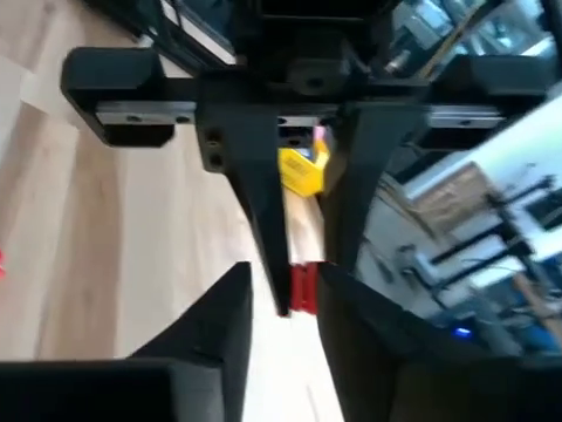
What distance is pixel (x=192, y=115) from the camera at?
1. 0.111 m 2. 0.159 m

2

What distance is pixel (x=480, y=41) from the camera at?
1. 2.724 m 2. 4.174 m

2

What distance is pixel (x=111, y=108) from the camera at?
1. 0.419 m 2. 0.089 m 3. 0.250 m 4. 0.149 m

4

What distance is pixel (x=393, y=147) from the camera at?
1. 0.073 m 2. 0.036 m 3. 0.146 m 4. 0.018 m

3

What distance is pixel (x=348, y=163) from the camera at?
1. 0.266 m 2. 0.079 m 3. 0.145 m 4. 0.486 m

3

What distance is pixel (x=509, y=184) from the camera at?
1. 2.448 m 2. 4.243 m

2

